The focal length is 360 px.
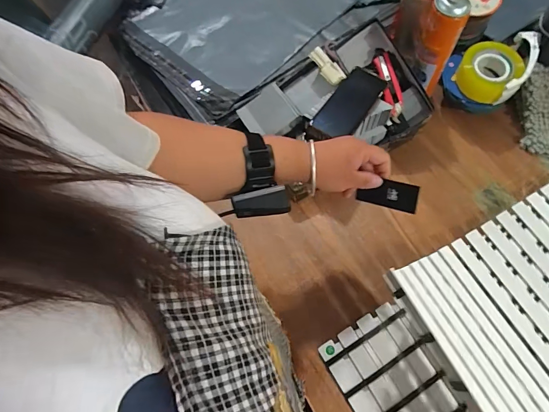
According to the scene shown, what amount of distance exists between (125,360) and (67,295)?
0.044 meters

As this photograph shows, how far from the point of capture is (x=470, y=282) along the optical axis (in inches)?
23.44

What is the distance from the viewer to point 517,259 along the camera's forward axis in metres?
0.615

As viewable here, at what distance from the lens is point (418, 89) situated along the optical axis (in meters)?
0.693

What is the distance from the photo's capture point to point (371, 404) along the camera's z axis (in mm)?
553

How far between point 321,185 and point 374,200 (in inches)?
3.26

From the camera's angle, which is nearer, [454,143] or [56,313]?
[56,313]

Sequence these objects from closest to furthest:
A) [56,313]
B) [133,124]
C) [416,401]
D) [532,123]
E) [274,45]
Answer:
[56,313]
[133,124]
[416,401]
[532,123]
[274,45]

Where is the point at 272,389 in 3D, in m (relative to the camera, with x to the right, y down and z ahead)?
(-0.001, 0.118, 0.233)

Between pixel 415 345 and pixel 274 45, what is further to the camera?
pixel 274 45

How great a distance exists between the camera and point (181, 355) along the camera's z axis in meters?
0.200

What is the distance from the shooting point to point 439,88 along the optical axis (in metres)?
0.781

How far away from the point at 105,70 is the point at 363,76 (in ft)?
1.504

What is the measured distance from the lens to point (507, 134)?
74.5cm

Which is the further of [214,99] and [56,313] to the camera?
[214,99]

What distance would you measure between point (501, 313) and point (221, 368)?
0.562 m

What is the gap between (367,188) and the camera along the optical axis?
0.489 metres

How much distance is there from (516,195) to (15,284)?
0.801 m

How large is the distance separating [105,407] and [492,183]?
2.509ft

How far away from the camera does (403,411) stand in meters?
0.538

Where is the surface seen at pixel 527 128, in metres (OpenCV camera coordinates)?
(0.544, -0.165, 0.716)

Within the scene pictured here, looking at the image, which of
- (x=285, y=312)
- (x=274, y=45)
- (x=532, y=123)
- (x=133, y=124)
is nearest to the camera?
(x=133, y=124)

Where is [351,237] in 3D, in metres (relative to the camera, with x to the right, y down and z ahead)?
(0.151, 0.061, 0.679)
